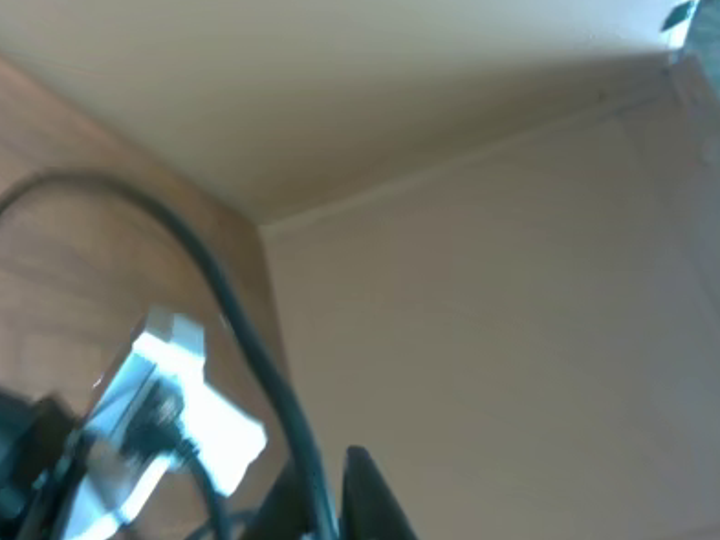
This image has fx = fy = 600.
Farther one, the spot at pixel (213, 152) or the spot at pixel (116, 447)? the spot at pixel (213, 152)
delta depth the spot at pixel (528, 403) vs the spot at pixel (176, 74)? ~0.239 metres
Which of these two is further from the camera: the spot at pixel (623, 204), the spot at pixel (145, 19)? the spot at pixel (623, 204)
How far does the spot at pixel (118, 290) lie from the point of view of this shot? ~0.631 metres
